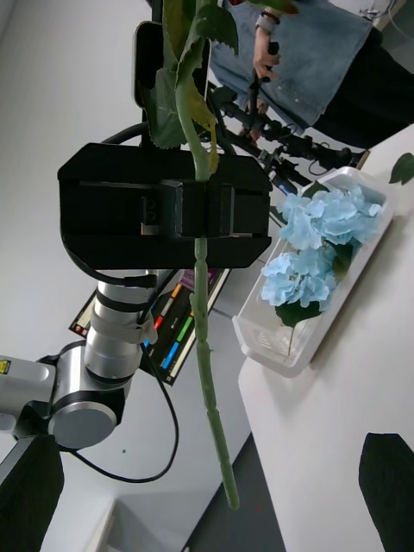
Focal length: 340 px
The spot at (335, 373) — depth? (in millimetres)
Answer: The depth is 517 mm.
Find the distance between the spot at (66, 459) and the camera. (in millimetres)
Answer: Maybe 2589 mm.
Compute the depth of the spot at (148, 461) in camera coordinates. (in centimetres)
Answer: About 261.7 cm.
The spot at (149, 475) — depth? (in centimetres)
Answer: The depth is 262.9 cm.
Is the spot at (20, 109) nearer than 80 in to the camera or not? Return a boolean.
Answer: false
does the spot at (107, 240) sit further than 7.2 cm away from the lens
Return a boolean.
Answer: true
